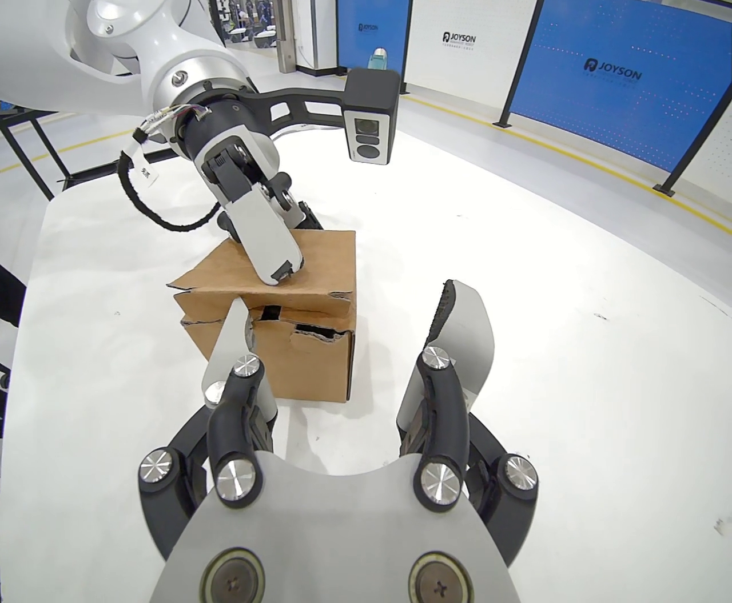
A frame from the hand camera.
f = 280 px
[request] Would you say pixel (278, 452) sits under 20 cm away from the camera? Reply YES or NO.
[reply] YES
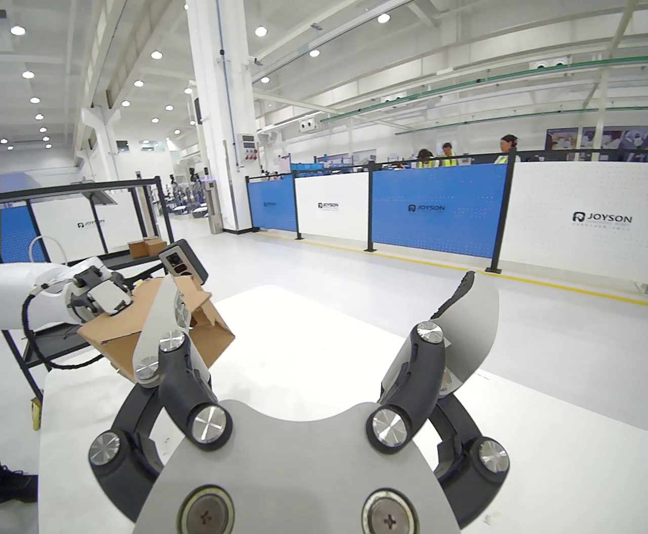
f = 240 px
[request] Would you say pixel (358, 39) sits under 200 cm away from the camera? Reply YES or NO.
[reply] NO
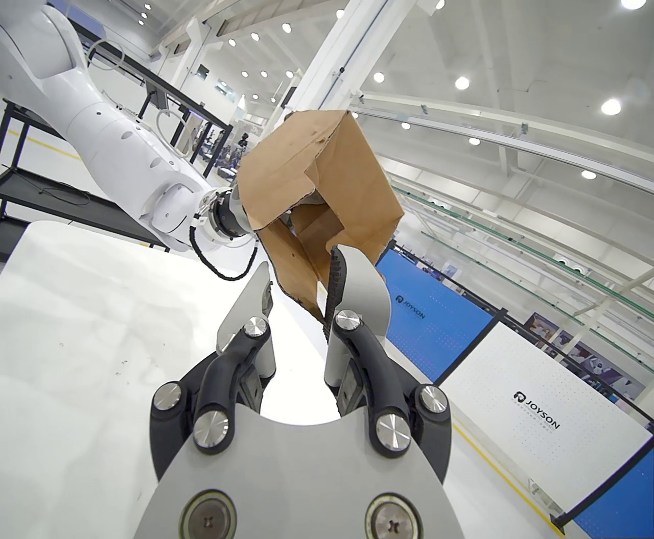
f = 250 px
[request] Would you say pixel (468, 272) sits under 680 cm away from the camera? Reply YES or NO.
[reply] YES
